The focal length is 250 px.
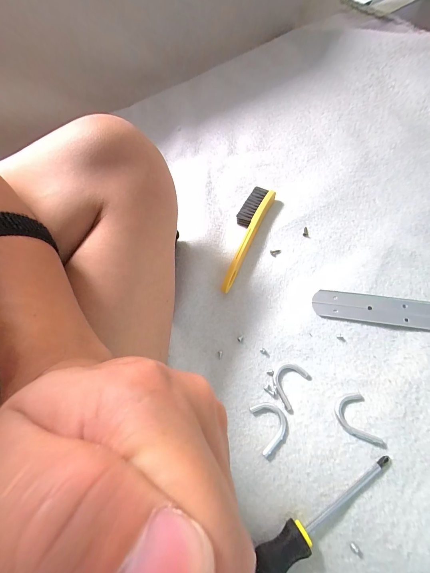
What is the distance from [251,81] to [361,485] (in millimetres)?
669

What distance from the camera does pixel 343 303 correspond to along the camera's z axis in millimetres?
303

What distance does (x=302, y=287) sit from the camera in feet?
1.048

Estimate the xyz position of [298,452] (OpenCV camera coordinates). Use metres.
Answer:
(0.079, 0.157, 0.242)

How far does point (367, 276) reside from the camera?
0.318 meters

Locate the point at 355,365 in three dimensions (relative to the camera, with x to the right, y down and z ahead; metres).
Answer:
(0.152, 0.086, 0.275)

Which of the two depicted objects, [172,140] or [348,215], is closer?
[348,215]

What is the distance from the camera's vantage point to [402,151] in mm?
415

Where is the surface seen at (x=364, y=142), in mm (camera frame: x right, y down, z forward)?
(248, -240, 422)

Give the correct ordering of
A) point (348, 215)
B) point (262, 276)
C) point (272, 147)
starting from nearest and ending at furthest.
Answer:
point (262, 276), point (348, 215), point (272, 147)

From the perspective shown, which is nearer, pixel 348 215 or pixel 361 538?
pixel 361 538

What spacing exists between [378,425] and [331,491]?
0.074 m

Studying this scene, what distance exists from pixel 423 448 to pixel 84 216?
1.197ft

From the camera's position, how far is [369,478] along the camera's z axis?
22.6 centimetres

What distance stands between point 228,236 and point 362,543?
0.335 metres

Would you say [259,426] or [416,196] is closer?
[259,426]

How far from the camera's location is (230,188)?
38.8cm

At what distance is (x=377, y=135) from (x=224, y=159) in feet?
0.867

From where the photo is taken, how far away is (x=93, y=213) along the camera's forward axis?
213mm

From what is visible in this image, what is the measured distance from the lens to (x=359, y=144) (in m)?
0.421

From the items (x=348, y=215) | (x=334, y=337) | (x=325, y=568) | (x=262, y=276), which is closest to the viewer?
(x=325, y=568)

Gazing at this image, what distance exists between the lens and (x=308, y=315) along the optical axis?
0.302 meters

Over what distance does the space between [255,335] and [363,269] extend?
16.4cm
